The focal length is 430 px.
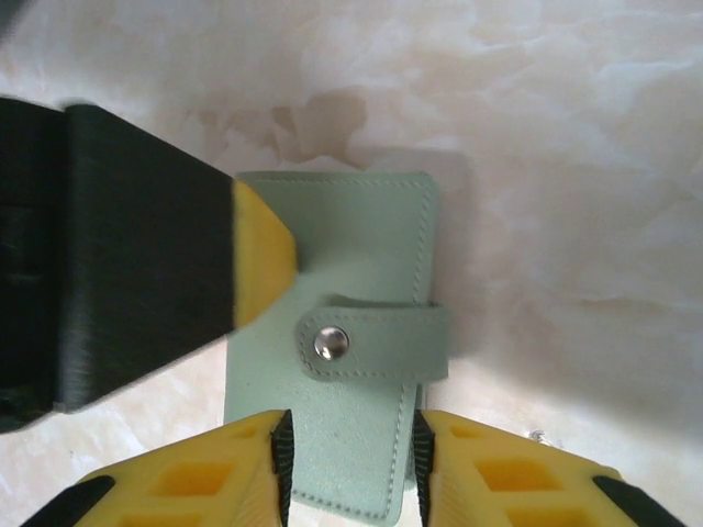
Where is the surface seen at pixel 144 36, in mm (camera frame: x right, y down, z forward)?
(-93, -104, 191)

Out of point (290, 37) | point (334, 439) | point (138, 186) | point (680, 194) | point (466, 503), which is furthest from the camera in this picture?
point (290, 37)

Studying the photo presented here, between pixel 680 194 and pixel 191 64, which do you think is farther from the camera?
pixel 191 64

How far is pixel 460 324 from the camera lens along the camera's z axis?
138 millimetres

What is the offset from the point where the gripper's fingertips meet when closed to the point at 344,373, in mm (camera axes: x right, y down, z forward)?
(-3, -3, 37)

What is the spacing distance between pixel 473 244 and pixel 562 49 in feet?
0.202

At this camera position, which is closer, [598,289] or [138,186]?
[138,186]

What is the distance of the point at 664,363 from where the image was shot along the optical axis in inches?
4.58

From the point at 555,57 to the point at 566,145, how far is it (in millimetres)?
26

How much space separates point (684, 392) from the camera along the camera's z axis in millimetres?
115

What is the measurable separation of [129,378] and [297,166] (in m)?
0.100

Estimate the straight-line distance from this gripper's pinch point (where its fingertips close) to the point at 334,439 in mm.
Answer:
48

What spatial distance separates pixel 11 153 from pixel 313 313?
82 millimetres

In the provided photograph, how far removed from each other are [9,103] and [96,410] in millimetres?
180

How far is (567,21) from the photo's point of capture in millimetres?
123

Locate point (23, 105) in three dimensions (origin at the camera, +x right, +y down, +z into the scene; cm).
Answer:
(-6.0, -3.0, 7.9)

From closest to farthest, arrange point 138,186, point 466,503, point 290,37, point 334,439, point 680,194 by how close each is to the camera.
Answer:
point 466,503 → point 138,186 → point 680,194 → point 334,439 → point 290,37

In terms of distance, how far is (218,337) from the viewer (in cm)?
9.7

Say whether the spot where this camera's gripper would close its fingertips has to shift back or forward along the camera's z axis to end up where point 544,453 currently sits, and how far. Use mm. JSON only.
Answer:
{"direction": "back", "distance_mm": 23}

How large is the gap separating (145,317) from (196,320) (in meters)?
0.011

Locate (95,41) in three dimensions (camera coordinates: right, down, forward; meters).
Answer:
(-0.123, -0.109, 0.205)

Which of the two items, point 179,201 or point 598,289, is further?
point 598,289

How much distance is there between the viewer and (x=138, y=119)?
194 mm

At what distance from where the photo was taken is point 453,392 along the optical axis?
140mm

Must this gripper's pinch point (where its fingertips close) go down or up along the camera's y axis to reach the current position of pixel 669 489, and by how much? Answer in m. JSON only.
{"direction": "down", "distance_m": 0.025}

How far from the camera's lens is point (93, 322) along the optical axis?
0.081m

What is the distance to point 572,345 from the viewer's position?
4.93 inches
